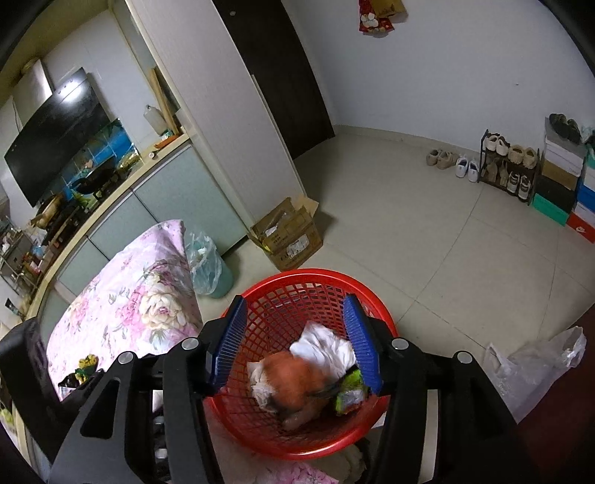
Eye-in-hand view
How far does the spot at column 234, row 67 sit from the spot at column 130, row 247? Give it in cm.
The distance is about 77.6 cm.
What's the range from the camera to the spot at column 449, row 403? Give it in cm.
The spot at column 449, row 403 sits about 4.9 cm away.
does the spot at column 218, row 296 exceed 70 cm in distance from the camera
Yes or no?
yes
Depth order question: does the spot at column 294, row 376 come after the spot at column 376, row 266 going away from the camera? Yes or no?
no
What is the distance between the camera and the spot at column 234, row 67? Give it in cm.
About 70.0 cm from the camera.
For this image, is the spot at column 130, row 247 less than 30 cm away from the camera? Yes or no?
no
